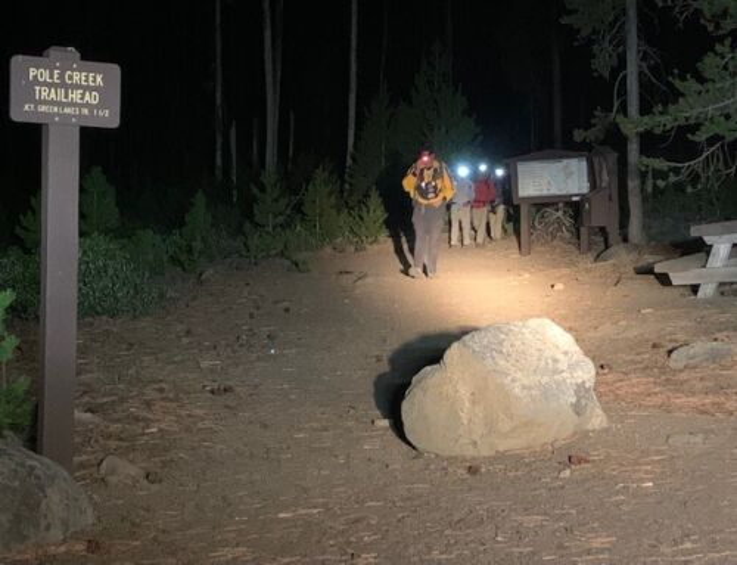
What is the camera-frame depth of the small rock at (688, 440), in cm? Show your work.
Edge pixels: (666, 440), (705, 438)
True size across the line of sight ≈ 28.6 cm
Size in pixels = √((705 - 666)² + (440 - 438)²) = 39 px
Focal length ≈ 980 px
Depth = focal length · true size / size in pixels = 980 · 28.6 / 39 = 718.7 cm
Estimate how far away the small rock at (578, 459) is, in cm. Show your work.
Edge pixels: (567, 460), (592, 460)
True size across the line of sight ≈ 17.9 cm
Size in pixels = 592 - 567 = 25 px
Depth = focal length · true size / size in pixels = 980 · 17.9 / 25 = 701.7 cm
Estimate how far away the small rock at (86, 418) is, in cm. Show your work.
Edge pixels: (73, 416), (101, 421)
True size across the line of sight ≈ 24.9 cm
Size in pixels = √((101 - 73)² + (421 - 416)²) = 28 px
Depth = focal length · true size / size in pixels = 980 · 24.9 / 28 = 871.5 cm
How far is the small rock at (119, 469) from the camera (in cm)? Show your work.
Edge pixels: (99, 463), (145, 481)
True size across the line of sight ≈ 36.7 cm
Size in pixels = √((145 - 99)² + (481 - 463)²) = 49 px
Depth = focal length · true size / size in pixels = 980 · 36.7 / 49 = 734.0 cm
